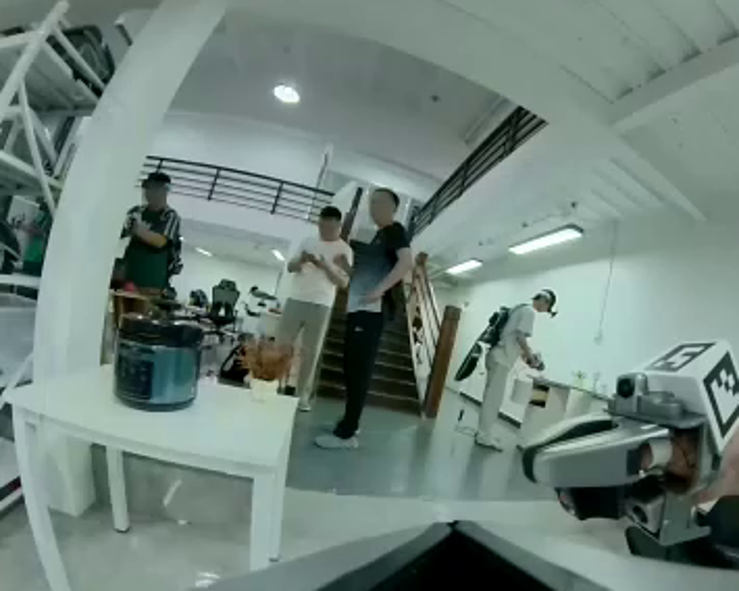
Who's closer to the camera, the table at 238,427 or the surface at 654,294?
the table at 238,427
Who's closer to the camera, the cooker at 157,363 or the surface at 332,113?
the cooker at 157,363
Who's closer to the camera, the surface at 165,333 or the surface at 196,200?
the surface at 165,333
Who's closer to the camera, the surface at 683,146 or the surface at 325,309?
the surface at 683,146
How much distance separates the camera from the surface at 273,204?
about 678 cm
Estimate the real-world distance between the cooker at 157,363 and the table at 238,427.
about 28 cm
what's the real distance the surface at 165,333 to the surface at 683,146
about 303 cm
